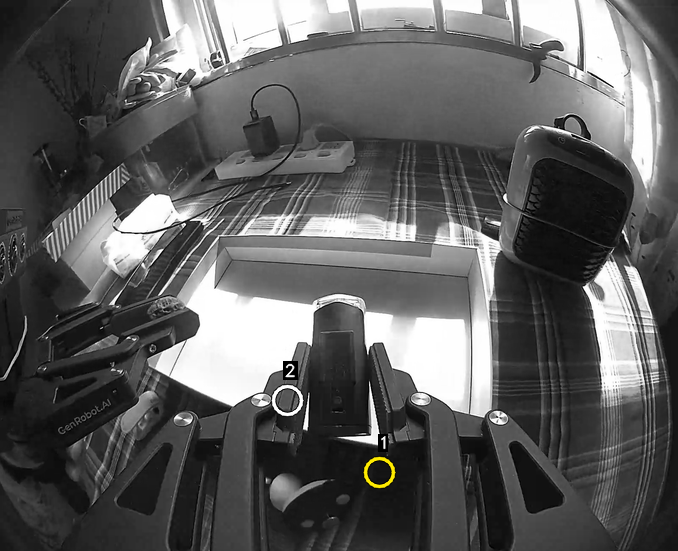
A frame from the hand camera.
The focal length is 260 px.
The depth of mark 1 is 5.1 inches.
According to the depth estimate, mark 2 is 3.1 inches from the camera.
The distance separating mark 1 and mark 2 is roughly 4.0 inches.
